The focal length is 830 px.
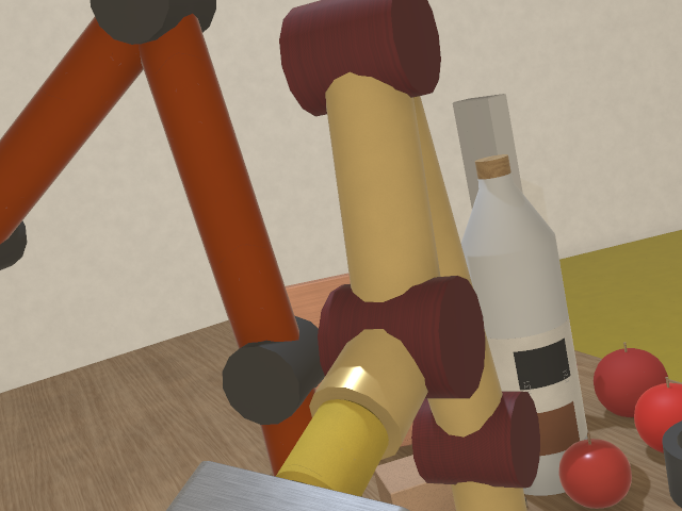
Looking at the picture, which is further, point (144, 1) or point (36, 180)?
point (36, 180)

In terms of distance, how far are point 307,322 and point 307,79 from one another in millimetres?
339

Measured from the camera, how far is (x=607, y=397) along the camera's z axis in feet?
2.803

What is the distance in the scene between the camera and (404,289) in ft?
1.531

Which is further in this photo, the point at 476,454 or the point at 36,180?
the point at 36,180

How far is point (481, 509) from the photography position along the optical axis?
0.609 m

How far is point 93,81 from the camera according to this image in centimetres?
71.1

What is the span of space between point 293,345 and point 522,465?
24.1 cm

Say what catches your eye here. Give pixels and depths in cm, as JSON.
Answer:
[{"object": "bottle", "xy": [525, 312], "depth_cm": 72.2}]

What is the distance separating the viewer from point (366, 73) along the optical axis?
48.2 cm

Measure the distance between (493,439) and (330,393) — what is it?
0.195 meters

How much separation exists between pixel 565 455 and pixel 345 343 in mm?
345

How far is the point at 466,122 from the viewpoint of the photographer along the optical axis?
9.455 ft

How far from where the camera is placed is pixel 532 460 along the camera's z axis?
613 mm

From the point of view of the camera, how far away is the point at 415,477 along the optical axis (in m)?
0.698

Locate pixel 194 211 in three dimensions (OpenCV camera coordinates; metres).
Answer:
(-0.129, -0.039, 0.731)

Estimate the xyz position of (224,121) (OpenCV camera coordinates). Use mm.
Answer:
(-102, -117, 720)

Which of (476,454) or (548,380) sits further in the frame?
(548,380)
